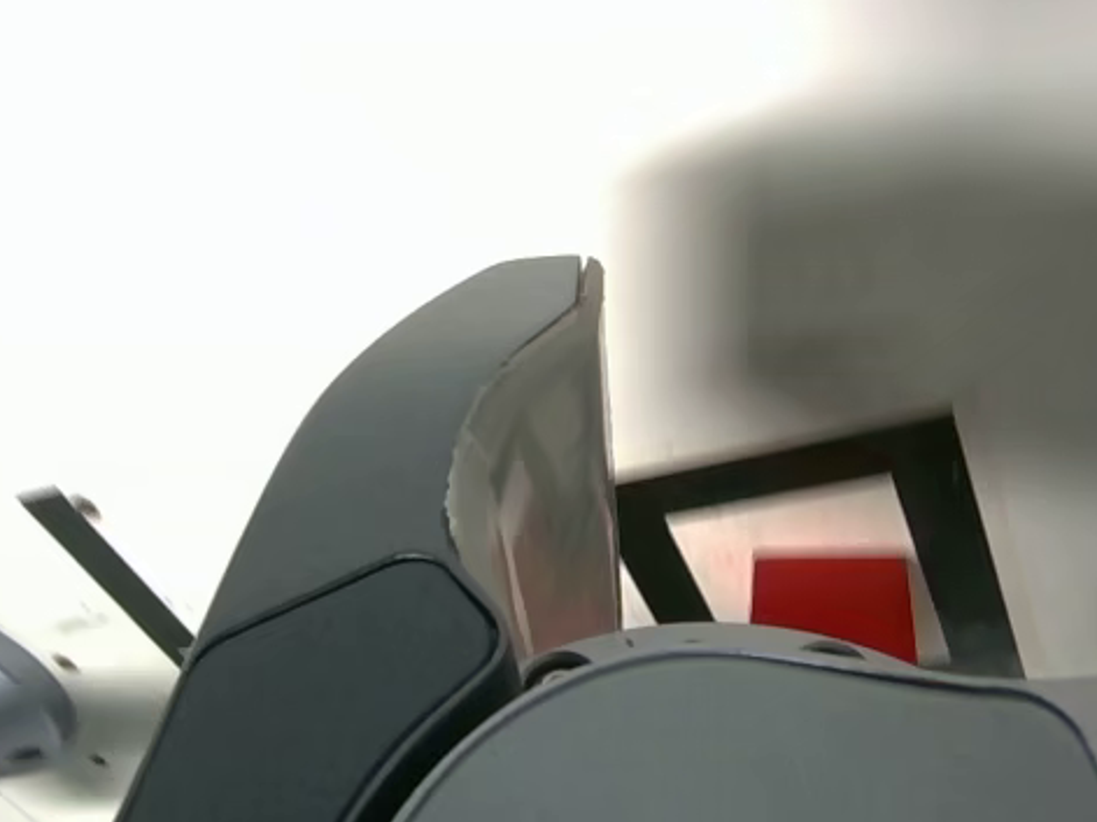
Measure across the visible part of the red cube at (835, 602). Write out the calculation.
Real span ≈ 4.1 cm
Edges: (753, 598), (911, 606)
Span in the image = √((911 - 753)² + (606 - 598)²) = 158 px
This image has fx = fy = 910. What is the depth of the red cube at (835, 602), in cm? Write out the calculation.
Depth = focal length × real span / span in the image = 910 × 4.1 / 158 = 23.6 cm
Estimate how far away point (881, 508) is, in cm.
23.4
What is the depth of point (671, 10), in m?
0.17
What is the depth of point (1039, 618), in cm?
24.5
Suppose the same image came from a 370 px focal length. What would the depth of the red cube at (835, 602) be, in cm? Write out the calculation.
Depth = focal length × real span / span in the image = 370 × 4.1 / 158 = 9.6 cm
